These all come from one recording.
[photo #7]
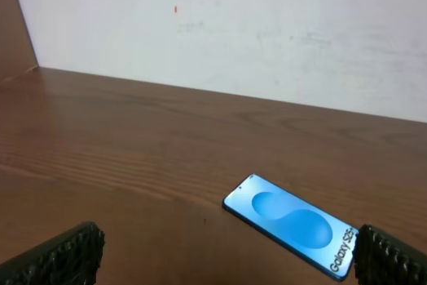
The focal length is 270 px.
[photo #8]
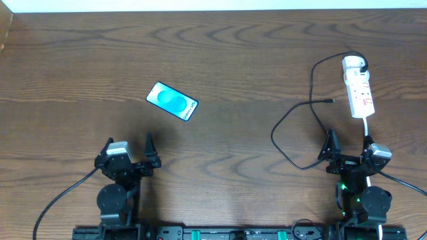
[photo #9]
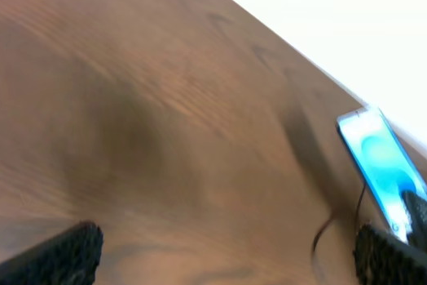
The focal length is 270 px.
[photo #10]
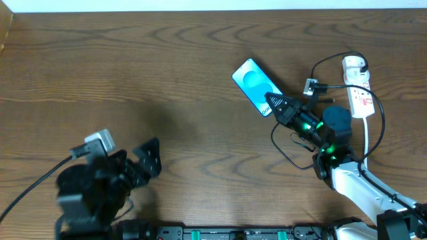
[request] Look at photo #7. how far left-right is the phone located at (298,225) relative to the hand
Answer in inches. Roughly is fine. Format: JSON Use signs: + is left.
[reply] {"left_in": -3}
